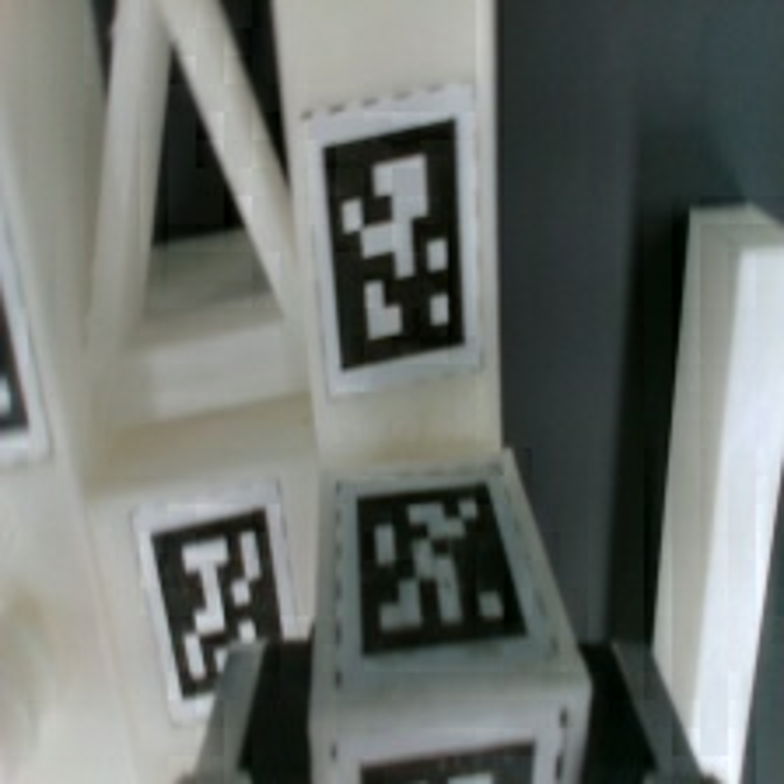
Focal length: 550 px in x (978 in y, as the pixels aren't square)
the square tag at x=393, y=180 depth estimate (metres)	0.114
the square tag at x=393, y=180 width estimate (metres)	0.033
